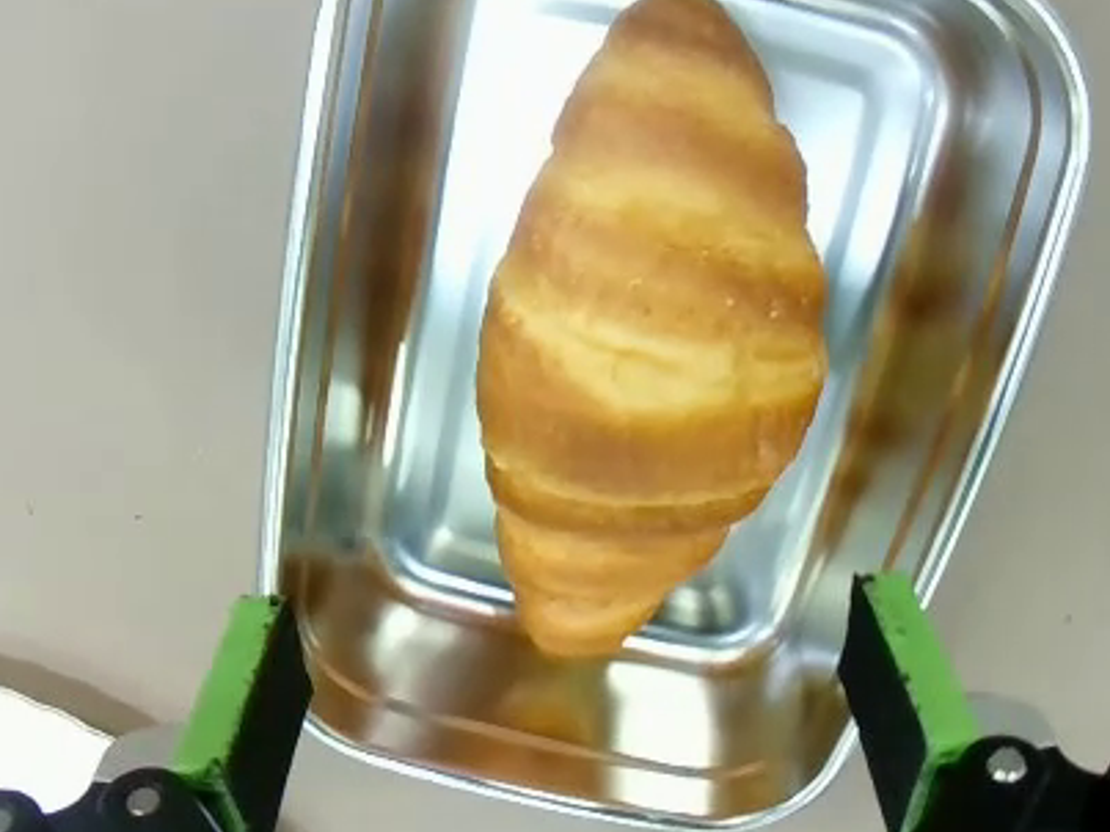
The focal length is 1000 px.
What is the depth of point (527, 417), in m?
0.184
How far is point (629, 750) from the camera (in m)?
0.215
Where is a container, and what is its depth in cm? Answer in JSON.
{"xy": [926, 84], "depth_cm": 18.8}
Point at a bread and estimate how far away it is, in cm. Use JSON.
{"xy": [651, 356], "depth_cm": 17.3}
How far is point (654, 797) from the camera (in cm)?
20.4
